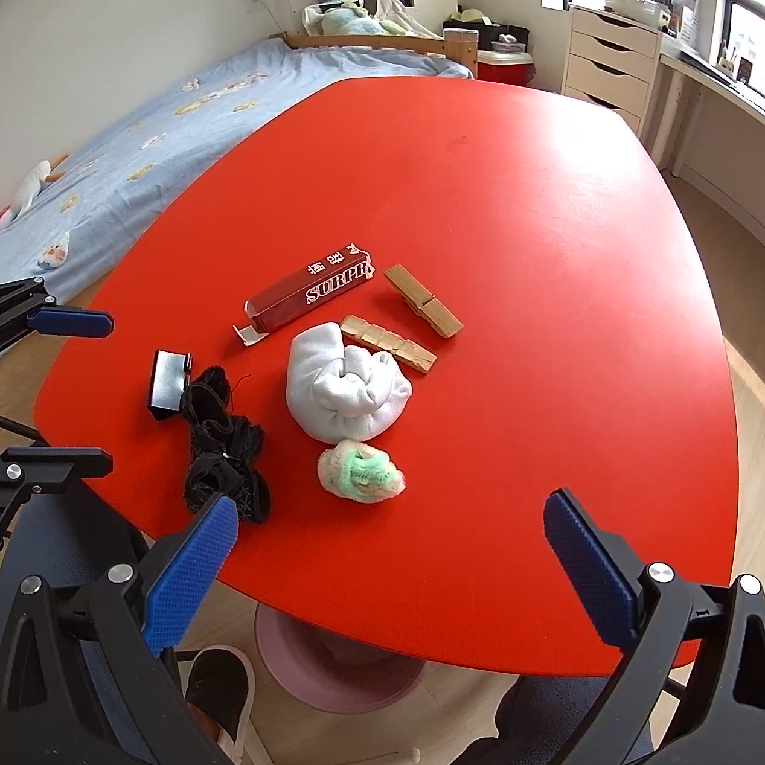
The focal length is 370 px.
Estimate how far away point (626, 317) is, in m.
0.20
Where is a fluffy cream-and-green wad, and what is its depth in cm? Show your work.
Location: (361, 470)
Opposite edges: (317, 460), (405, 485)
Apparent size = √((405 - 317)² + (485 - 460)²) = 91 px
Physical size ≈ 3.9 cm
Distance = focal length · physical size / apparent size = 370 · 3.9 / 91 = 15.9 cm
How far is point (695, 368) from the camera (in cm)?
17.9
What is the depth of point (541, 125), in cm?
35.0
